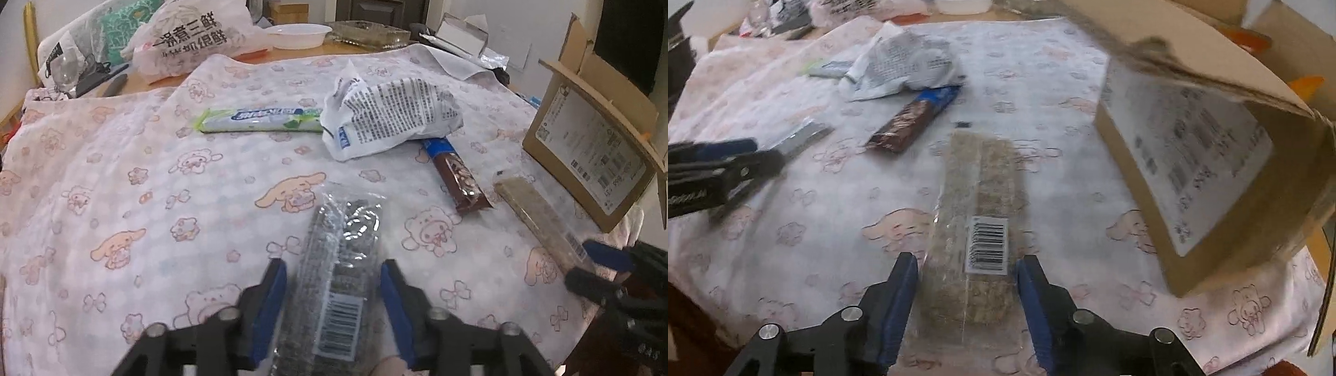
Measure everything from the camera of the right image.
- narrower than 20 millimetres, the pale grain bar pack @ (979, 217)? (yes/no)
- no
